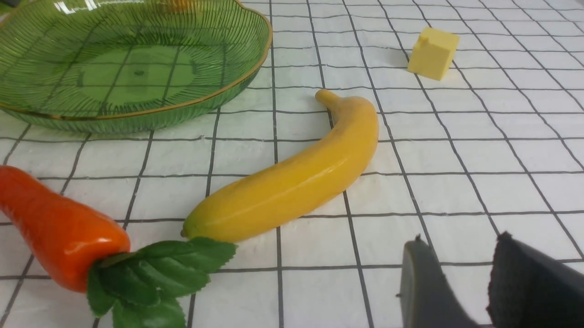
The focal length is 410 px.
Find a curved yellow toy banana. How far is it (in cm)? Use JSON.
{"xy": [292, 177], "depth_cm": 25.4}
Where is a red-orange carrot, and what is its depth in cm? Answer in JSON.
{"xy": [54, 233], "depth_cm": 21.2}
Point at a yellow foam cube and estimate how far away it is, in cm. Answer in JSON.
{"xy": [432, 52], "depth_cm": 39.8}
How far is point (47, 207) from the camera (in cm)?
23.0
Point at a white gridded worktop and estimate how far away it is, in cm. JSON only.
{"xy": [478, 151], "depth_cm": 33.8}
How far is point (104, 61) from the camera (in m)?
0.41
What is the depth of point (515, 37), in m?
0.49
